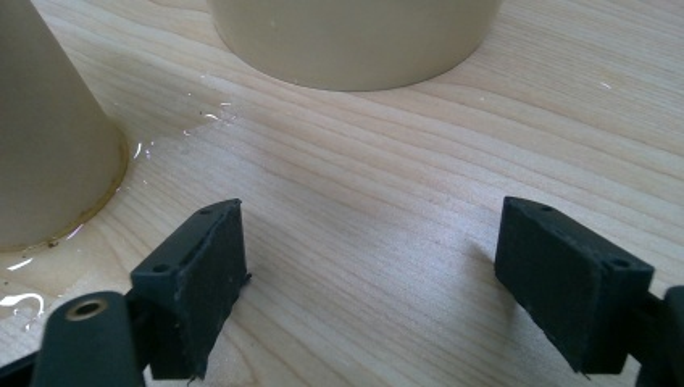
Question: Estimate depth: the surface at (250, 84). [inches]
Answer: 5.6 in from the camera.

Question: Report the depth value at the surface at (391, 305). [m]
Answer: Maybe 0.099 m.

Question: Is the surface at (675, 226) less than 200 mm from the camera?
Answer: yes

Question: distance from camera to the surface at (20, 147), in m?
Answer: Its depth is about 0.084 m.

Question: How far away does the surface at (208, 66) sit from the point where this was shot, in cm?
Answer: The surface at (208, 66) sits about 14.7 cm away.

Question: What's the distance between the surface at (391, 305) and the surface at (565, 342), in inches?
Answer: They're about 1.7 in apart.

